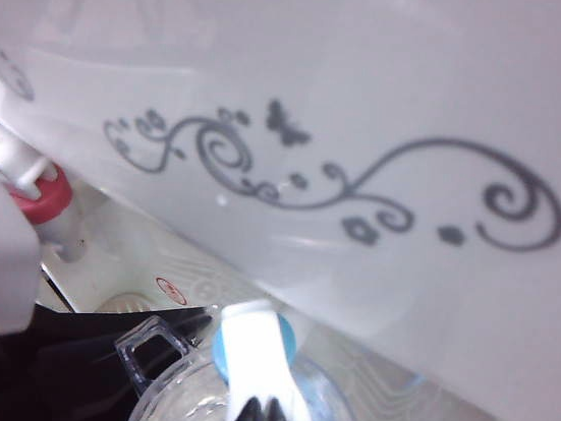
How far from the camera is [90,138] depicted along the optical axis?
4.06 inches

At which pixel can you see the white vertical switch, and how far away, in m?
(261,359), 0.108 m

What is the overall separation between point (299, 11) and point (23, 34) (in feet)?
0.216

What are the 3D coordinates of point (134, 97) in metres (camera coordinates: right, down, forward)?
(-0.025, -0.020, 0.083)

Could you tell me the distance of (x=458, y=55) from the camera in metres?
0.045

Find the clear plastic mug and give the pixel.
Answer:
(179,411)

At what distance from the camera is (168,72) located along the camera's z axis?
73 mm

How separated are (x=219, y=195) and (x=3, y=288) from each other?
5.4 cm

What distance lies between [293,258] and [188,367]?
113 millimetres

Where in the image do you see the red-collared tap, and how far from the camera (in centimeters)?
(40,197), 16.4 centimeters

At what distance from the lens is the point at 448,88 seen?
0.048 metres

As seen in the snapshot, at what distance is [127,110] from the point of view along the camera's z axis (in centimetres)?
8.7

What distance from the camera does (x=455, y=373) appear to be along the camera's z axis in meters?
0.081

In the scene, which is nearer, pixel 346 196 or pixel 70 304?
pixel 346 196

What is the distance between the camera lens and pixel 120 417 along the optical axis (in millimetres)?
168

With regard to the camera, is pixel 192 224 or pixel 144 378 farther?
pixel 144 378

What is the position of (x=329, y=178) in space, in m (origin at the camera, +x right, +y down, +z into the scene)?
(0.007, -0.005, 0.067)

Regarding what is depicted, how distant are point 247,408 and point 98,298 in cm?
28.0

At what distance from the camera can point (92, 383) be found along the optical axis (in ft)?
0.527

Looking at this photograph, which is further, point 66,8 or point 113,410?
point 113,410
